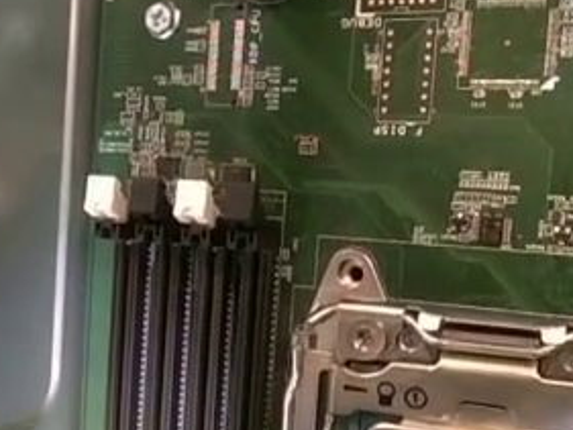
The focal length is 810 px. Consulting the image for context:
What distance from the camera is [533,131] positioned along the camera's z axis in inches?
6.14

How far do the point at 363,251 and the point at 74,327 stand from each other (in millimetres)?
67

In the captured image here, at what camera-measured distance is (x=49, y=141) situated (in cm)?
17.2

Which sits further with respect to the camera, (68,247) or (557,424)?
(68,247)

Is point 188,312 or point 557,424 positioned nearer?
point 557,424

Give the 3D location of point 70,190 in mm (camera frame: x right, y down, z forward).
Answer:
(-48, -5, 178)

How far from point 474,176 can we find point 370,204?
0.80 inches

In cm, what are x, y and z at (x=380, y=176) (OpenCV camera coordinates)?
(1.8, -0.7, 16.4)

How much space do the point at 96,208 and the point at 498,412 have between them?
87 millimetres

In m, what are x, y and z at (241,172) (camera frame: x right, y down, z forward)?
(-0.010, -0.009, 0.171)

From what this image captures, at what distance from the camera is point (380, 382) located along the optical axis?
6.11 inches

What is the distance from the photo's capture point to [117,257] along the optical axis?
0.576 feet

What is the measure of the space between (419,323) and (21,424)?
0.283 feet

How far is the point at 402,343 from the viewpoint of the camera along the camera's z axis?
0.522 feet

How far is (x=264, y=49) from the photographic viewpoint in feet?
0.562

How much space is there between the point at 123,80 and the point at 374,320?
77mm

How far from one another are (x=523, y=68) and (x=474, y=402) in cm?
6.2

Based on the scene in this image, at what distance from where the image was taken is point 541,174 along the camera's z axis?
155mm

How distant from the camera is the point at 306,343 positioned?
16.5 cm

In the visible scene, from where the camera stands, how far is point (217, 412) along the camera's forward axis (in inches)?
6.73
